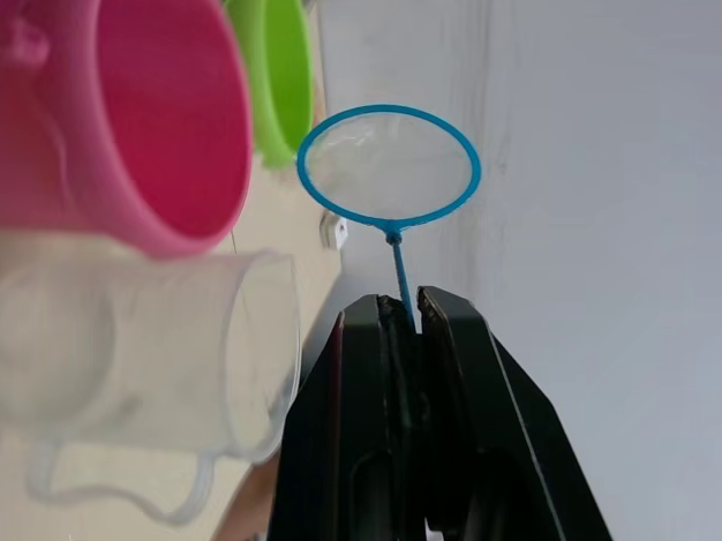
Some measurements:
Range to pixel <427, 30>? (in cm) approx. 60.2cm
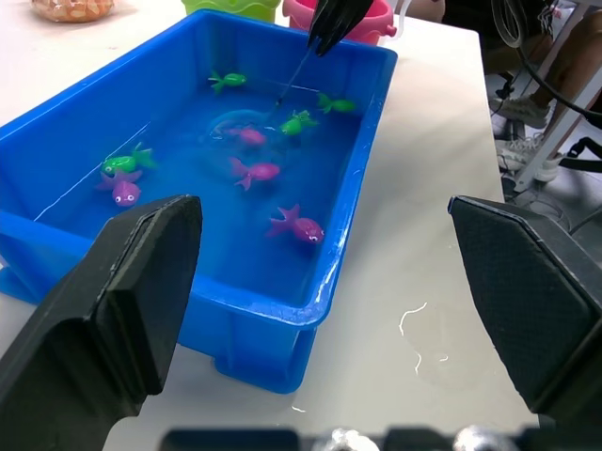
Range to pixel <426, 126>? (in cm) approx. 40.7cm
